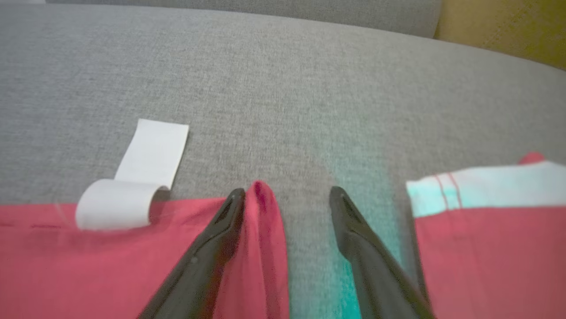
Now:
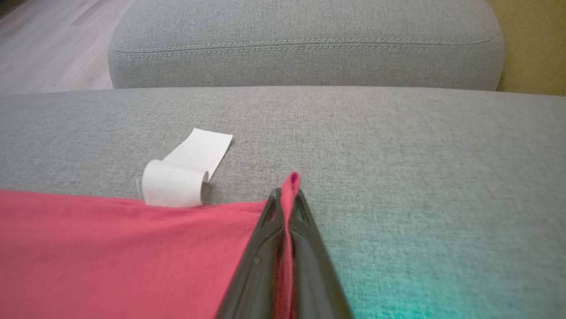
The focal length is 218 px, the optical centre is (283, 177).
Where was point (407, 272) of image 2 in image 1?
[298, 144]
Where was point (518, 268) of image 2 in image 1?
[376, 145]
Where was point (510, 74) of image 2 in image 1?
[444, 29]
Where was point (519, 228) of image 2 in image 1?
[385, 122]
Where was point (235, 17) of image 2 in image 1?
out of view
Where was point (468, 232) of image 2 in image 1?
[348, 122]
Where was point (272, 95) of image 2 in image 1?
[213, 16]
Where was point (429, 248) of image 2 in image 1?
[317, 130]
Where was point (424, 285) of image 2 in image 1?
[308, 151]
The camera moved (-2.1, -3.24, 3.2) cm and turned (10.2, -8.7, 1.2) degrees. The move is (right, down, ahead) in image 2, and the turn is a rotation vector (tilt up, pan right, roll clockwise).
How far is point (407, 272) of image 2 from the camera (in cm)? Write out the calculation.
In image 1: (298, 144)
Lens distortion: small
Without the rotation = (298, 144) rotated by (-10.2, 8.7, -1.2) degrees = (331, 182)
Parallax in y = 182 - 272 = -90 px
Pixels from centre = 182 - 177 = 5 px
Depth = (focal length * move down - pixels from centre * move ahead) / parallax = (218 * (-3.24) - 5 * 3.2) / (-90) = (-706.32 - 16) / (-90) = -722.32 / (-90) = 8.0 cm
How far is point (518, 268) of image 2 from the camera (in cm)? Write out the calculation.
In image 1: (376, 145)
Lens distortion: too large to triangulate
Estimated depth: about 7.7 cm
